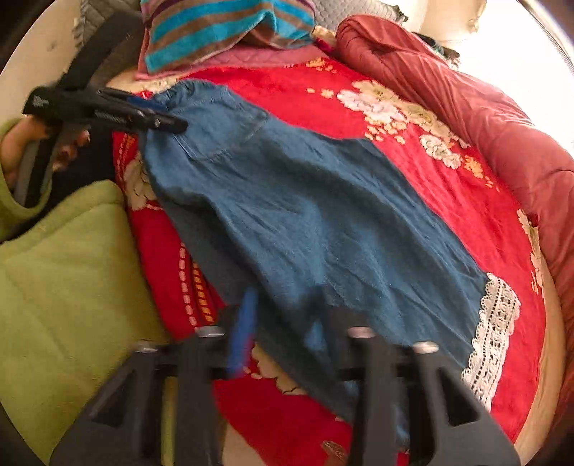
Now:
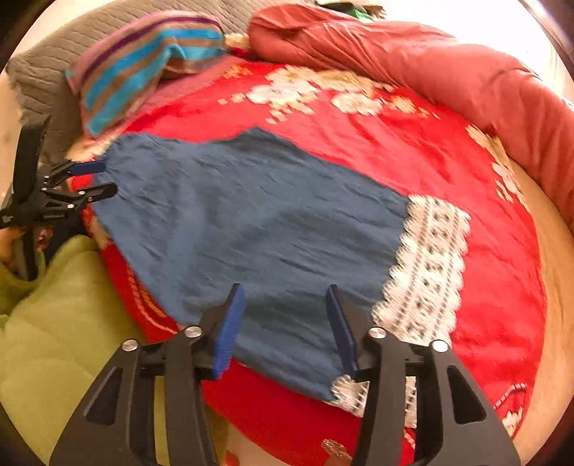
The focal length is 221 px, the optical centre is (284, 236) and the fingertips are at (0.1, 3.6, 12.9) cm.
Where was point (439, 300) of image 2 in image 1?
[495, 372]
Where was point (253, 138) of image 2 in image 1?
[364, 151]
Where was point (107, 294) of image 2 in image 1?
[131, 273]
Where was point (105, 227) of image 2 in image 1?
[153, 183]
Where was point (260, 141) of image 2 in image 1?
[370, 157]
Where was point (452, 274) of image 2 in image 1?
[503, 351]
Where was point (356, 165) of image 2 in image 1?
[446, 221]
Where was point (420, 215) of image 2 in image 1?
[493, 295]
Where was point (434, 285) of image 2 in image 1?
[495, 359]
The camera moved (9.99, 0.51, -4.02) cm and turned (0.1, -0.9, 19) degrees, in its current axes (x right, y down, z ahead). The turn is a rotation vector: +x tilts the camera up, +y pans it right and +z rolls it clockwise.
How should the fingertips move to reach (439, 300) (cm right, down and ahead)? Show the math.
Match in image 1: (495, 372)
Lens distortion: too large to triangulate
Depth by eye: about 13.7 cm
Right of the camera: about 12.2 cm
Down from the camera: about 5.1 cm
From the fingertips = (right, down, depth) - fingertips = (12.2, 5.1, 13.7) - (0.1, 3.6, 12.9) = (12.1, 1.5, 0.8) cm
Between the fingers? no
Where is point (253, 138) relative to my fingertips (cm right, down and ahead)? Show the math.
Match in image 1: (364, 151)
Lens distortion: too large to triangulate
Depth by eye: about 27.5 cm
Right of the camera: about -4.2 cm
Down from the camera: about -13.1 cm
From the fingertips = (right, down, depth) - fingertips = (-4.2, -13.1, 27.5) - (0.1, 3.6, 12.9) = (-4.3, -16.7, 14.6) cm
Between the fingers? no
